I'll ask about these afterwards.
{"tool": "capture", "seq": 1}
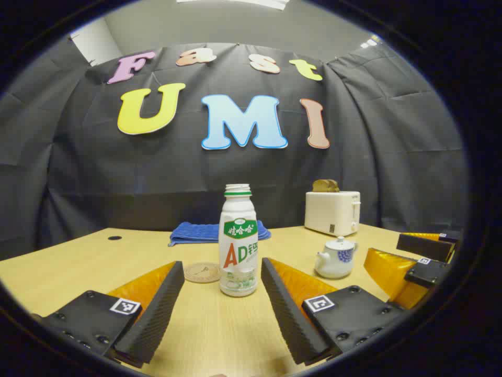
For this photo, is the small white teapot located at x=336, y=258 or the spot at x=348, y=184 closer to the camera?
the small white teapot located at x=336, y=258
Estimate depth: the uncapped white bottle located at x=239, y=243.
22.6 cm
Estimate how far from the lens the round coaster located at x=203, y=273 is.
31.6 cm
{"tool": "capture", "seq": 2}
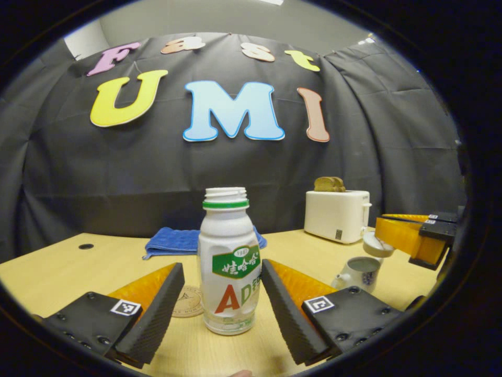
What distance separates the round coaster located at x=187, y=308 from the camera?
18.7 cm
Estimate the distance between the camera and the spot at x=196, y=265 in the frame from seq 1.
35.0 cm
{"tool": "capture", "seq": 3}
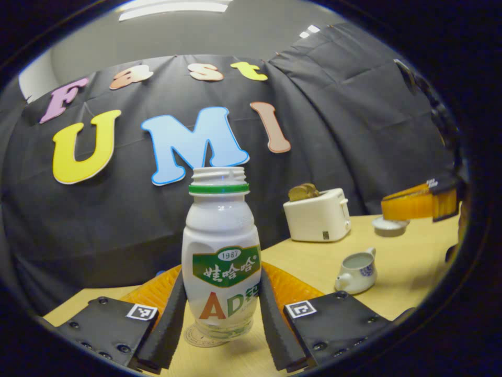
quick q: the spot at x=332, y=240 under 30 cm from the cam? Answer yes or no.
no
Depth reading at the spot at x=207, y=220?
9.0 cm
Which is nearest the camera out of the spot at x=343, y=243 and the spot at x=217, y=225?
the spot at x=217, y=225
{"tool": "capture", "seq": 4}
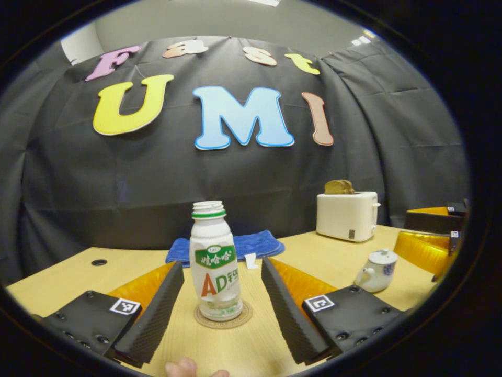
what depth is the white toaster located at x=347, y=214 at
48.9 cm
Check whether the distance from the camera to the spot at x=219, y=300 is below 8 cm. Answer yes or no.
no
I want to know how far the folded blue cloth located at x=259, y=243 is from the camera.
47.6 cm
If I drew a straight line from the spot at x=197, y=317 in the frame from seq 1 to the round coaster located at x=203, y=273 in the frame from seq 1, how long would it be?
14.9 cm
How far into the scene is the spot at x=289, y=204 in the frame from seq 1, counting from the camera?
72.2 cm
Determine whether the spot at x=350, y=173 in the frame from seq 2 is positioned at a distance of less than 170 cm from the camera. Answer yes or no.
yes
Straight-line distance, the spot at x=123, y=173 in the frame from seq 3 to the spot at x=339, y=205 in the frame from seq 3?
73.1 cm
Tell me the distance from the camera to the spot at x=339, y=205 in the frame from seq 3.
49.4 cm
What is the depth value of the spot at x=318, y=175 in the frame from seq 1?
76.2 cm
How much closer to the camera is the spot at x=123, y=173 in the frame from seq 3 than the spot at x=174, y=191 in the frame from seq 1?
16.6 cm
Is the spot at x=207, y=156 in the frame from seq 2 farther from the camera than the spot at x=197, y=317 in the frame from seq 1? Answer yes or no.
yes
